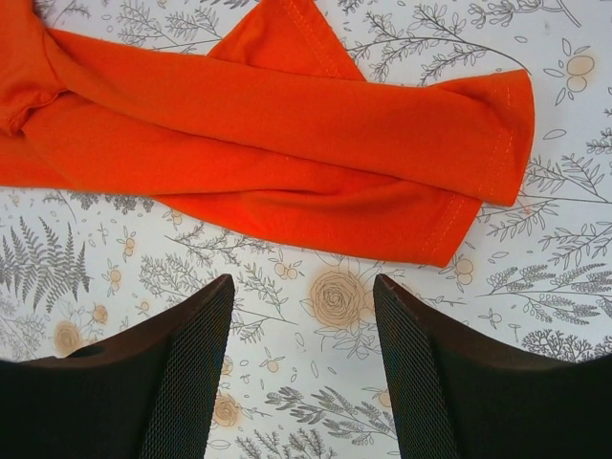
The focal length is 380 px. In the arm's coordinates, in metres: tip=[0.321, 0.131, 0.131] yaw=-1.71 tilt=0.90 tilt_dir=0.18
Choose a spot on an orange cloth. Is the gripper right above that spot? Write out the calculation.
Orange cloth: at (264, 138)
Going straight down, the gripper lands at: (365, 256)
Error right in the image ≈ -0.067 m
Error up in the image ≈ 0.081 m
Image right, in the arm's axes = (cos(yaw), sin(yaw)) = (cos(-1.71), sin(-1.71)) = (-0.139, -0.990)
Image up, in the arm's axes = (-sin(yaw), cos(yaw)) = (0.990, -0.139)
Move = error right × image right + error up × image up = -0.067 × (-0.139, -0.990) + 0.081 × (0.990, -0.139) = (0.090, 0.055) m
Goal = tip + move = (0.321, 0.131) + (0.090, 0.055) = (0.411, 0.186) m
Distance to move = √(0.090² + 0.055²) = 0.105 m
Lined up (within 0.02 m)? 0.105 ≥ 0.02, so no
